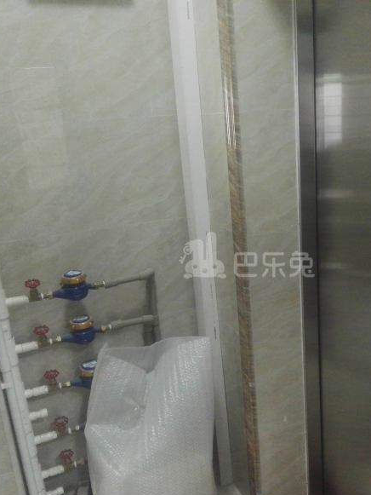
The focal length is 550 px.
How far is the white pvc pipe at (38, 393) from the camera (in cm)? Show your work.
Endpoints: (24, 395), (49, 388)
Actual size ≈ 8.9 cm
Size in the image = sqrt((49 - 24)^2 + (395 - 388)^2) = 26 px
Distance from the camera = focal length * actual size / size in the image = 550 * 8.9 / 26 = 188.3 cm
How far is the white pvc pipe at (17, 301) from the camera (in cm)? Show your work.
Endpoints: (5, 303), (29, 298)
Actual size ≈ 8.0 cm
Size in the image = sqrt((29 - 5)^2 + (303 - 298)^2) = 25 px
Distance from the camera = focal length * actual size / size in the image = 550 * 8.0 / 25 = 176.0 cm
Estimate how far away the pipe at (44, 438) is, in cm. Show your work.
Endpoints: (34, 441), (58, 433)
Actual size ≈ 9.5 cm
Size in the image = sqrt((58 - 34)^2 + (441 - 433)^2) = 25 px
Distance from the camera = focal length * actual size / size in the image = 550 * 9.5 / 25 = 209.0 cm
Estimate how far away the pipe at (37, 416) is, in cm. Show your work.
Endpoints: (29, 417), (48, 412)
Actual size ≈ 7.0 cm
Size in the image = sqrt((48 - 29)^2 + (417 - 412)^2) = 20 px
Distance from the camera = focal length * actual size / size in the image = 550 * 7.0 / 20 = 192.5 cm
